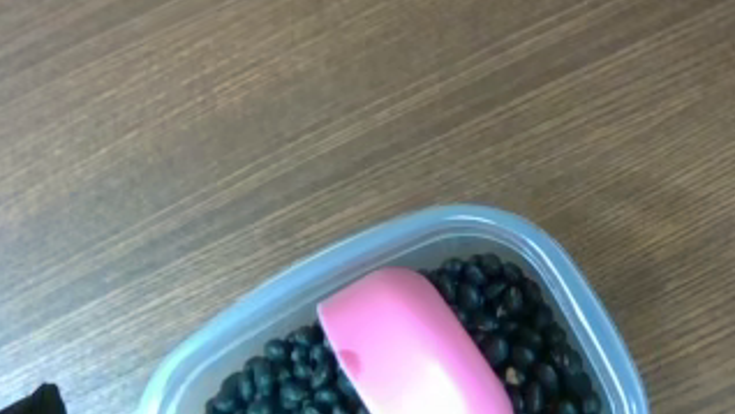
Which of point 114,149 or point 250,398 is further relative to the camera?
point 114,149

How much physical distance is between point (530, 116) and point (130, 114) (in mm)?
193

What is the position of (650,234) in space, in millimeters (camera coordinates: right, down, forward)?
(114, 11, 295)

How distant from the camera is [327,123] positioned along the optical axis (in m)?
0.343

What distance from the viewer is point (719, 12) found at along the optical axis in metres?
0.304

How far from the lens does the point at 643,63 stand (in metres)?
0.308

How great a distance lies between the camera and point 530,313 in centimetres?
25.6

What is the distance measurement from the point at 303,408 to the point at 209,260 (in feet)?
0.356

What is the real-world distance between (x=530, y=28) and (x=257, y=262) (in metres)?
0.159

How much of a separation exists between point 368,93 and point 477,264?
0.364ft

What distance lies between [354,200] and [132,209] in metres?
0.108

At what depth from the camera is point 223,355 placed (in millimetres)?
265

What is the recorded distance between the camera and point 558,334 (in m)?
0.250

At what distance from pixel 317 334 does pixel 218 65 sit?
0.157m

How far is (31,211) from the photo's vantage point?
1.235 feet

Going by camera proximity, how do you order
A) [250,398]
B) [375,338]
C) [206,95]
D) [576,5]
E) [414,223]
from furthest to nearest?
1. [206,95]
2. [576,5]
3. [250,398]
4. [414,223]
5. [375,338]

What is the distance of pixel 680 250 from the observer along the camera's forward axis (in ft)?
0.953

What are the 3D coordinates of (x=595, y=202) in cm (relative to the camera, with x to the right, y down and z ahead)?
(9.4, -0.2, 30.3)

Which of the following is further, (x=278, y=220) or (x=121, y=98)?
(x=121, y=98)

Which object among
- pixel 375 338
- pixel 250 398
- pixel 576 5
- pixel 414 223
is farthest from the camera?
pixel 576 5

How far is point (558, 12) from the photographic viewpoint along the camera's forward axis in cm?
32.3

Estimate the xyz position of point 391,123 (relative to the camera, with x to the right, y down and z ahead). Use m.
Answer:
(0.012, -0.037, 0.335)

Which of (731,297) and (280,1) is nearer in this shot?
(731,297)
